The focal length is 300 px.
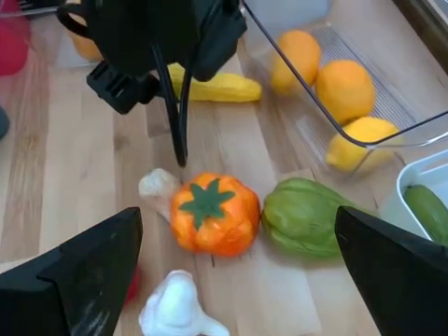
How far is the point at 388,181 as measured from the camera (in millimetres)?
312

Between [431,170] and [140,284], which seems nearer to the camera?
[431,170]

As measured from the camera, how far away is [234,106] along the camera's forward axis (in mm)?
373

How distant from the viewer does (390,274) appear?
80 mm

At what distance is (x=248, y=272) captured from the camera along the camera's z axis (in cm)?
28.5

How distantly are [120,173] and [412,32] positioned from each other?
40.8cm

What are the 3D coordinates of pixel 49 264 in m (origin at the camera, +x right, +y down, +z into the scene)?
(-0.038, 0.021, 0.064)

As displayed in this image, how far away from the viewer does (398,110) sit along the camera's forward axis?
347 millimetres

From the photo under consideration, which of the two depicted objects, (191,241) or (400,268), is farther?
(191,241)

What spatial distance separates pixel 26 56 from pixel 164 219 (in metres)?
0.36

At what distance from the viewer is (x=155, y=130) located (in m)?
0.37

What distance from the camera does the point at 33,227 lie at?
12.82 inches

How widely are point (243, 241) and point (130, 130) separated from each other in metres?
0.21

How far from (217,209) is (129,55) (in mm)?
133

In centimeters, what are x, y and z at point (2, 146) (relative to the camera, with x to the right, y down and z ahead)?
(-29.0, -2.7, 38.1)

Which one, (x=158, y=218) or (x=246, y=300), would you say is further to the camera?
(x=158, y=218)

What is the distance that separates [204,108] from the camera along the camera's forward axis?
0.38 meters
